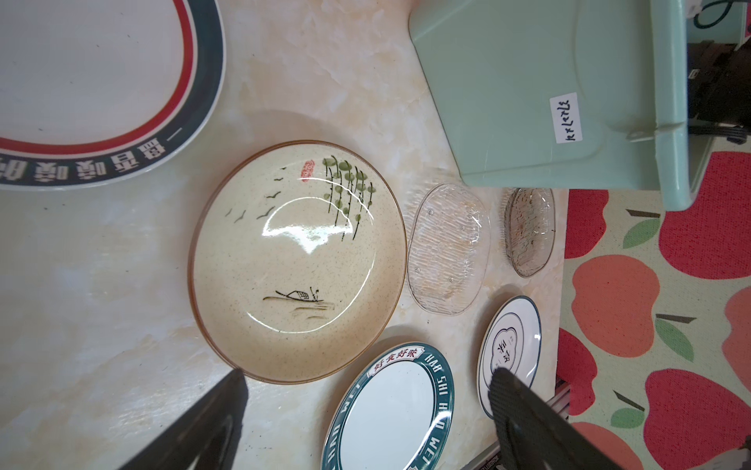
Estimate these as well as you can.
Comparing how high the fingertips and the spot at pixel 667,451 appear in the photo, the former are higher.
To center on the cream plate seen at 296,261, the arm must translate left.
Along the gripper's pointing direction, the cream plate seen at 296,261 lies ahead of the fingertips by 13 centimetres.
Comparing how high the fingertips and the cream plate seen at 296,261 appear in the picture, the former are lower.
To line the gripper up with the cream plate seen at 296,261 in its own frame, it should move 6 centimetres left and 4 centimetres down.
